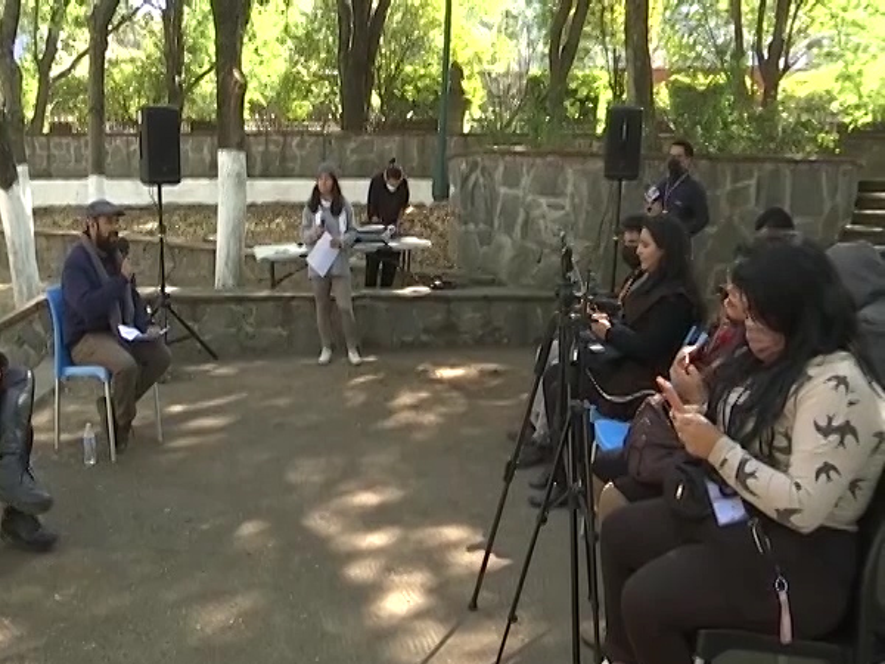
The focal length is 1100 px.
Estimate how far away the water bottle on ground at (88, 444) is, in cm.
523.0
